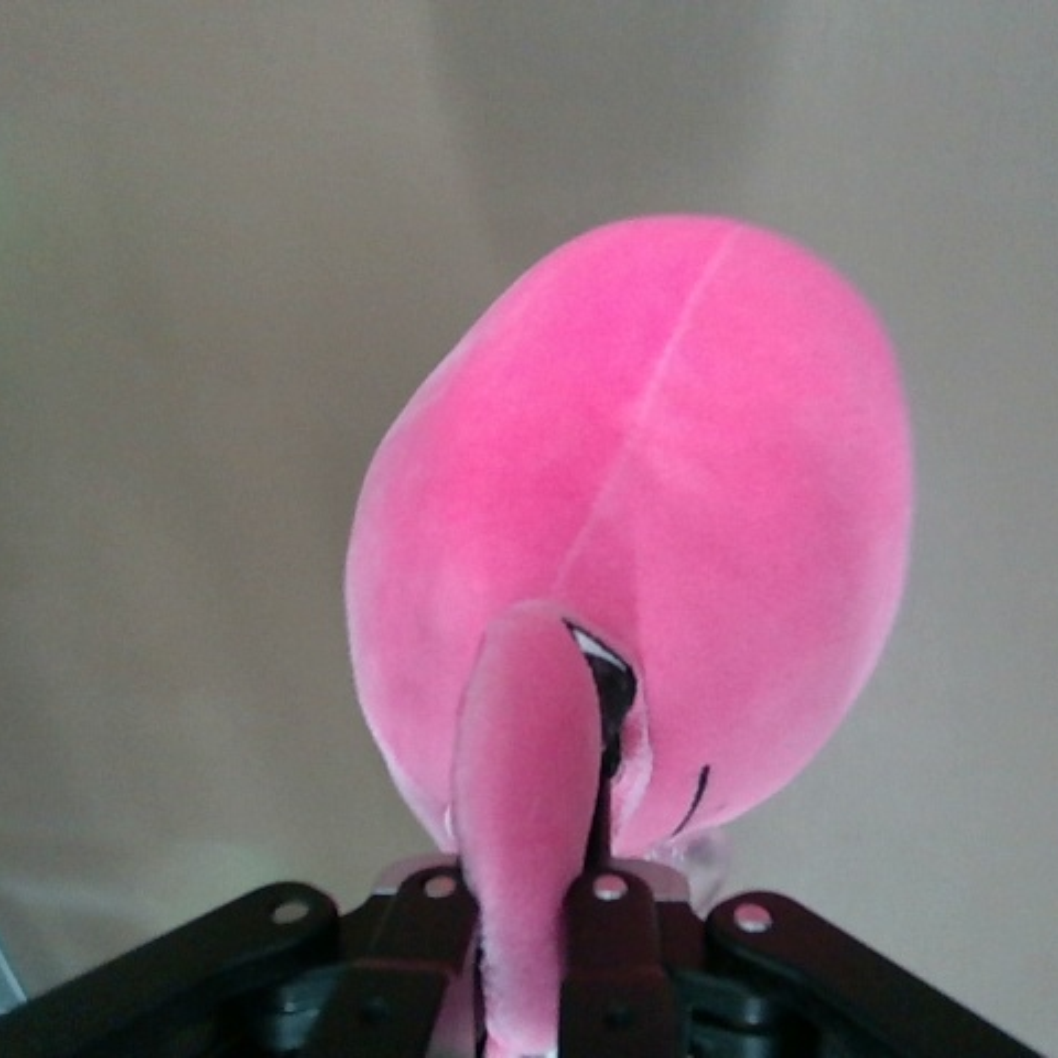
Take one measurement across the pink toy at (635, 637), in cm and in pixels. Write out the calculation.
True size ≈ 16.7 cm
Opposite edges: (398, 424), (791, 777)
Size in the image = √((791 − 398)² + (777 − 424)²) = 528 px
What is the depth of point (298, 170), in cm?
50.4
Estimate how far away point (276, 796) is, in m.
0.729
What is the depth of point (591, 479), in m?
0.240
